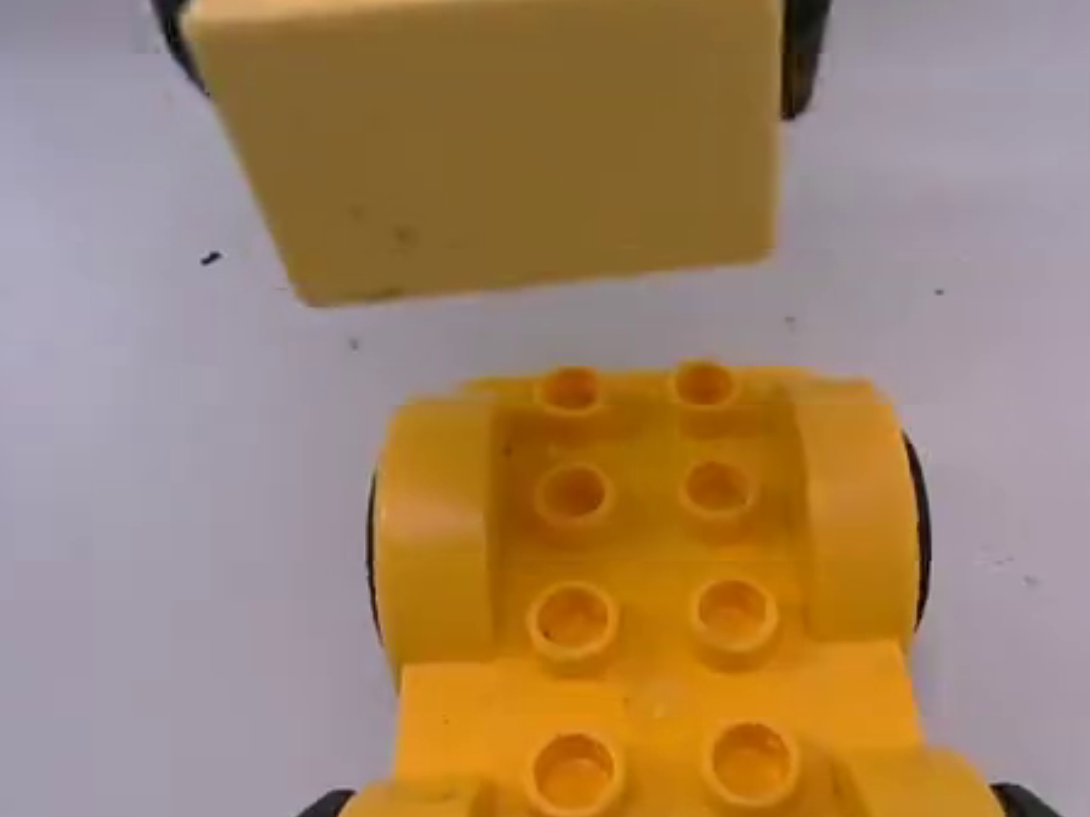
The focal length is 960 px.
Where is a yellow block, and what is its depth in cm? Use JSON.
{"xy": [469, 91], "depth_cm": 5.2}
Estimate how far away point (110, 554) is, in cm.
13.0
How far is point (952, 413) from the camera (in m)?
0.150
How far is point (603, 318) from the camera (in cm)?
16.2
